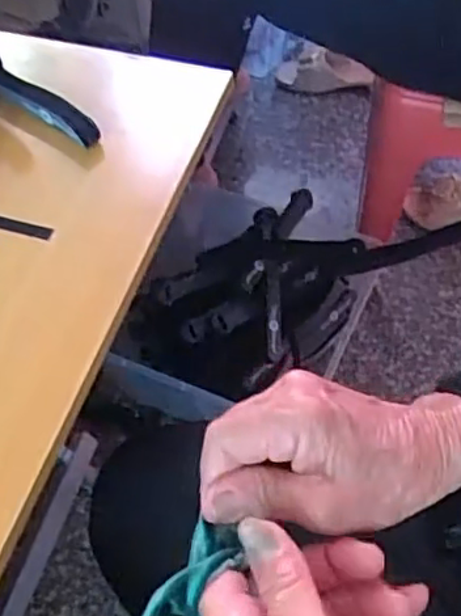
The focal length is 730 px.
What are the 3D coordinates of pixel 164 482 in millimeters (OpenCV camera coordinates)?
(-44, 118, 507)

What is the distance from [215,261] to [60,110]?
0.339m

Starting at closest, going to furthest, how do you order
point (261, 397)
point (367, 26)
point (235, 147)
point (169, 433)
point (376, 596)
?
point (376, 596) < point (261, 397) < point (169, 433) < point (367, 26) < point (235, 147)

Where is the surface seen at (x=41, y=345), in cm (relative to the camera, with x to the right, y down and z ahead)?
(-11.3, 2.2, 44.8)

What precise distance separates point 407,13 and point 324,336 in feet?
1.322

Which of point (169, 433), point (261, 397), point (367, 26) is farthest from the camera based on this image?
point (367, 26)

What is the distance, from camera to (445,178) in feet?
3.611

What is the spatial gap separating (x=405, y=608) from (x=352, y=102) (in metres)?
1.095

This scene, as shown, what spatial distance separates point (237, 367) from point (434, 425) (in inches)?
20.58

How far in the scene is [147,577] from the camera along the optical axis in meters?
0.505

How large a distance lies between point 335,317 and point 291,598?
669 millimetres

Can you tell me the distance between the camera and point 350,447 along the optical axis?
0.329 m

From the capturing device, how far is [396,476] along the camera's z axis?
33.4cm

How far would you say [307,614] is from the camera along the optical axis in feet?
0.942

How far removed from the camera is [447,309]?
1032 millimetres

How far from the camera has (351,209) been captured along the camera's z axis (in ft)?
3.779

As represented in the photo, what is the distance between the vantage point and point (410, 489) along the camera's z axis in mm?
339

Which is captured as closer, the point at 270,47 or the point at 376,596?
the point at 376,596

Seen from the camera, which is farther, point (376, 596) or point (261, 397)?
point (261, 397)

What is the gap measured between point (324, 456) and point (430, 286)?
770 mm

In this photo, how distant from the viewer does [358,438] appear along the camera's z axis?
0.330 metres

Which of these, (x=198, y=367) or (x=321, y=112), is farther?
(x=321, y=112)

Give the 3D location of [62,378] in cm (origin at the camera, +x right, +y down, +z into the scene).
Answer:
(-9.8, 4.1, 44.0)
